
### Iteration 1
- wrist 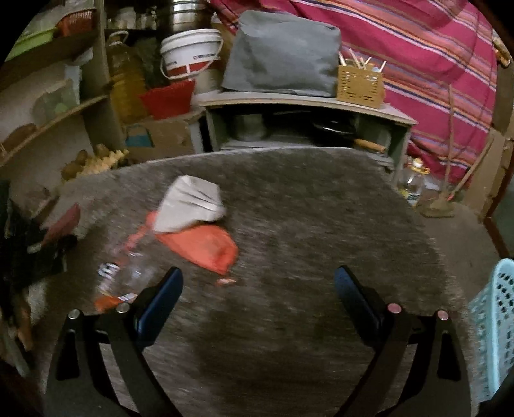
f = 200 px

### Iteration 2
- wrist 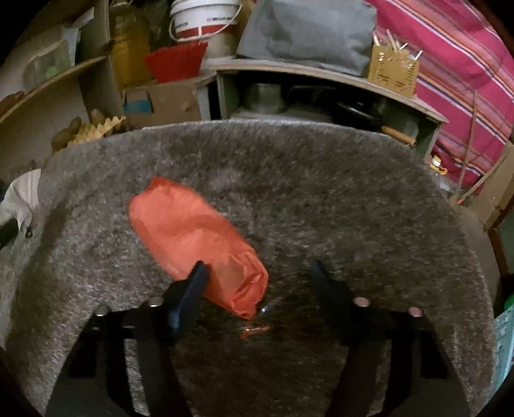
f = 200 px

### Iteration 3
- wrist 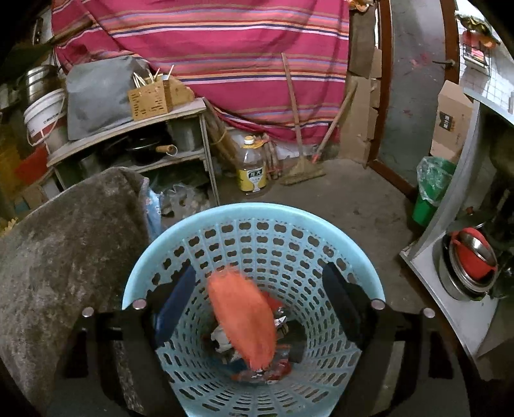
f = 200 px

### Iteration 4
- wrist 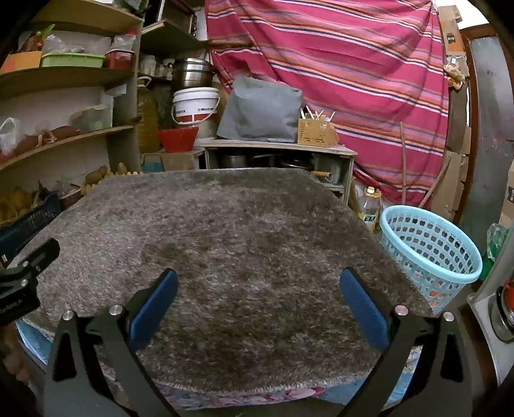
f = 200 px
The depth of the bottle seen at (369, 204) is 110.0 cm.
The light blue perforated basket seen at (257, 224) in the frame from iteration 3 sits 26.2 cm from the camera.
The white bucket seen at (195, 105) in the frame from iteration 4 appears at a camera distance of 101.7 cm.
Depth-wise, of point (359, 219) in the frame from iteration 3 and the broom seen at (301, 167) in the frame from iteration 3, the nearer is point (359, 219) in the frame from iteration 3.
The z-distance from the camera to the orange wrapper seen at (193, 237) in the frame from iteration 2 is 13.0 cm.
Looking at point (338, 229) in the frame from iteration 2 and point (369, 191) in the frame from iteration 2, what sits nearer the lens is point (338, 229) in the frame from iteration 2.
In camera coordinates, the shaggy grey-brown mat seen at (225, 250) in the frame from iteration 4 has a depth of 25.6 cm.
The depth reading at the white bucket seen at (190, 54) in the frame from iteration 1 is 62.2 cm.
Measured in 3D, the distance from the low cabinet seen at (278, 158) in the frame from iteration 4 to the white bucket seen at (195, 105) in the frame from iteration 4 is 59.3 cm.
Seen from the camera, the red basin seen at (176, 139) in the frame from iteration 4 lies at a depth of 91.0 cm.
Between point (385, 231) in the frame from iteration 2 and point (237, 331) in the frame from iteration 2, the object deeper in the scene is point (385, 231) in the frame from iteration 2.
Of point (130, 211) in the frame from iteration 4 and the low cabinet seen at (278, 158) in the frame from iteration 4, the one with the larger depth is the low cabinet seen at (278, 158) in the frame from iteration 4.
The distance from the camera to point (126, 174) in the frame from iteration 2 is 19.6 cm.
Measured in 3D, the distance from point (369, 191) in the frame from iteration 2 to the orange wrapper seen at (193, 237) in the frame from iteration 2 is 16.9 cm.
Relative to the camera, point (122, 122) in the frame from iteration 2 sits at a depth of 53.3 cm.
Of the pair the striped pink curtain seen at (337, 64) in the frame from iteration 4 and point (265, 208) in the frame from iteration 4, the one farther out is the striped pink curtain seen at (337, 64) in the frame from iteration 4.
